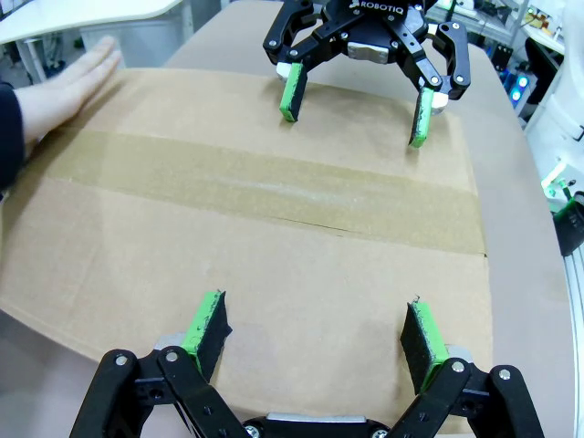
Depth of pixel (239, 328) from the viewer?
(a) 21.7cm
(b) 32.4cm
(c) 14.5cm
(c)
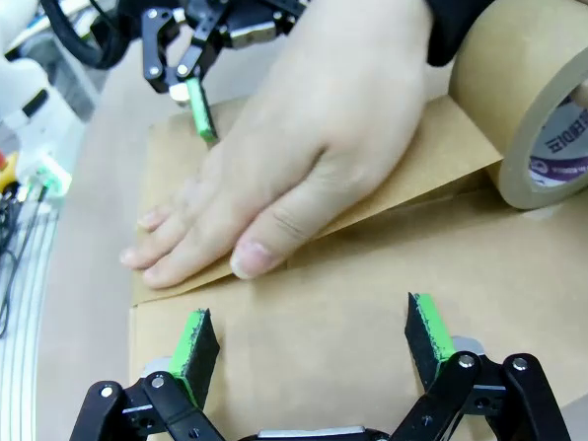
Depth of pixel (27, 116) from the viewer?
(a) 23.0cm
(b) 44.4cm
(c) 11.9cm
(b)
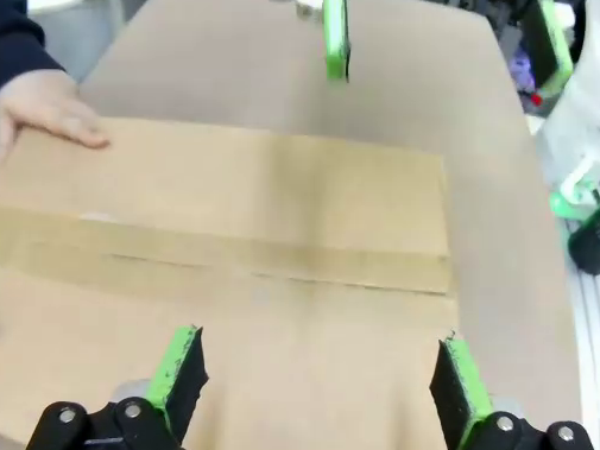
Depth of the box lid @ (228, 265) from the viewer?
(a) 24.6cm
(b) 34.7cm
(a)
